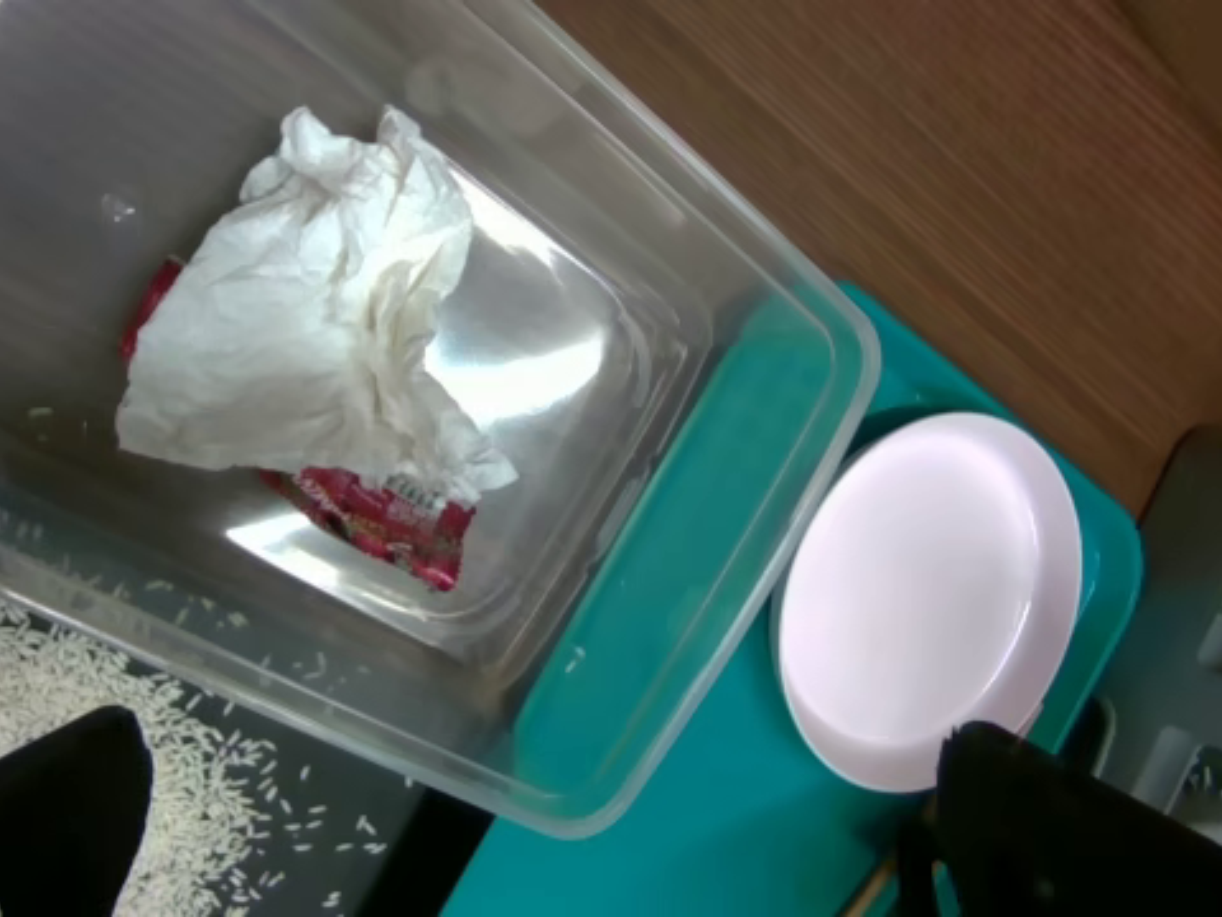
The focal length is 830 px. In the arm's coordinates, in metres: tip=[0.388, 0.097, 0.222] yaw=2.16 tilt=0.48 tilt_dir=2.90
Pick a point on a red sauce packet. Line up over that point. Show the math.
Red sauce packet: at (395, 523)
Spot straight below the gripper: (343, 490)
Offset right in the image ≈ 0.017 m
Offset up in the image ≈ -0.013 m
Image right, in the arm's axes = (cos(yaw), sin(yaw)) = (cos(2.16), sin(2.16)) = (-0.556, 0.831)
Image up, in the arm's axes = (-sin(yaw), cos(yaw)) = (-0.831, -0.556)
Move = offset right × image right + offset up × image up = 0.017 × (-0.556, 0.831) + (-0.013) × (-0.831, -0.556) = (0.001, 0.021) m
Goal = tip + move = (0.388, 0.097) + (0.001, 0.021) = (0.389, 0.118) m
Length of the move = √(0.001² + 0.021²) = 0.021 m
Already lined up (within 0.02 m)? 0.021 ≥ 0.02, so no
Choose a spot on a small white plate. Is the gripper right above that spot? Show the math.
Small white plate: at (927, 599)
Spot straight below the gripper: (343, 490)
Offset right in the image ≈ 0.291 m
Offset up in the image ≈ -0.079 m
Image right, in the arm's axes = (cos(yaw), sin(yaw)) = (cos(2.16), sin(2.16)) = (-0.556, 0.831)
Image up, in the arm's axes = (-sin(yaw), cos(yaw)) = (-0.831, -0.556)
Move = offset right × image right + offset up × image up = 0.291 × (-0.556, 0.831) + (-0.079) × (-0.831, -0.556) = (-0.096, 0.286) m
Goal = tip + move = (0.388, 0.097) + (-0.096, 0.286) = (0.292, 0.383) m
Length of the move = √((-0.096)² + 0.286²) = 0.302 m
Lined up (within 0.02 m)? 0.302 ≥ 0.02, so no
